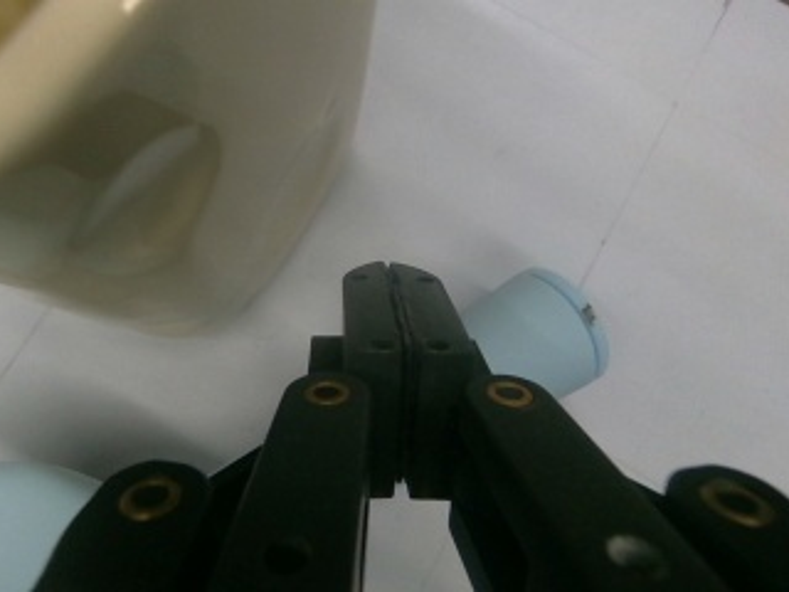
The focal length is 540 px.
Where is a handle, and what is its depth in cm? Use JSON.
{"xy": [543, 339], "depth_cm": 11.7}
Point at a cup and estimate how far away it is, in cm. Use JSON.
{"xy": [129, 149], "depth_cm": 5.1}
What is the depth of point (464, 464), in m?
0.079
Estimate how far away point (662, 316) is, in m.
0.147
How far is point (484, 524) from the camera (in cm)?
7.1
